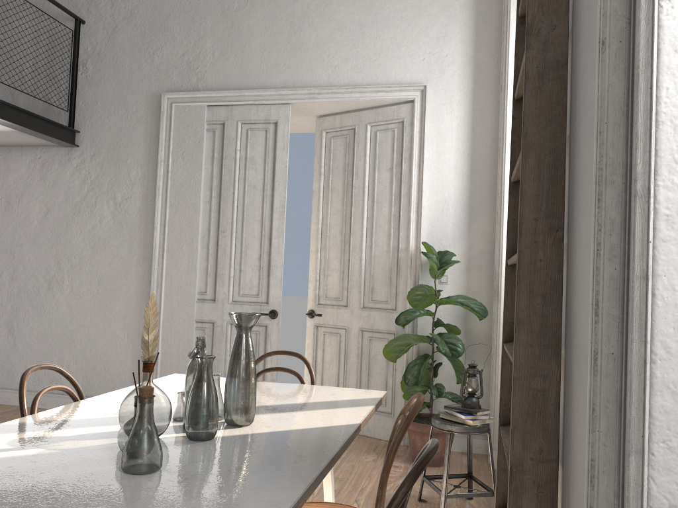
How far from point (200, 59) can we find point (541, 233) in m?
4.64

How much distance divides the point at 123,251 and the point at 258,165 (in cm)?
148

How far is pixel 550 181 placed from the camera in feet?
4.42

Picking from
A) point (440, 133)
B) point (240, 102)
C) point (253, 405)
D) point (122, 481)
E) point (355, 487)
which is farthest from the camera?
point (240, 102)

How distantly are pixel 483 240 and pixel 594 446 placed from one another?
156 inches

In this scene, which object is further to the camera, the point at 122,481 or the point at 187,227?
the point at 187,227

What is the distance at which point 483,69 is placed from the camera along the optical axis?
4727 mm

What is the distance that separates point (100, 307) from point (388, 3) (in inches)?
145

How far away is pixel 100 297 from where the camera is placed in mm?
5388

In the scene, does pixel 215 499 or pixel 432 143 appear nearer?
pixel 215 499

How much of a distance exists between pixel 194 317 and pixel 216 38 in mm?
2503

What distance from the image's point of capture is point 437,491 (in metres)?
3.28

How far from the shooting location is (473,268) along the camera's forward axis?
4671mm

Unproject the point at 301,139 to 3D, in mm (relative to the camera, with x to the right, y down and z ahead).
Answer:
(-2883, -9245, 45256)

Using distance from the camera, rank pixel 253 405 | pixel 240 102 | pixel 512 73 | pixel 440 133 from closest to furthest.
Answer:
pixel 253 405, pixel 512 73, pixel 440 133, pixel 240 102

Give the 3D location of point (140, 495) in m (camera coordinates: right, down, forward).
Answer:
(-0.45, 0.54, 1.34)

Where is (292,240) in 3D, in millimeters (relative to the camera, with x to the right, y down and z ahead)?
(-3695, -1496, 47144)

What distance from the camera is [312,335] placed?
17.5 ft

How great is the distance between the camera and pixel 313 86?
5.04 metres

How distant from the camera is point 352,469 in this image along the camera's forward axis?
13.3ft

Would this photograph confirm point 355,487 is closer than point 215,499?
No

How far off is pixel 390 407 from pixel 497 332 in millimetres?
1146

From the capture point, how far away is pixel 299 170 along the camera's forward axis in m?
46.0
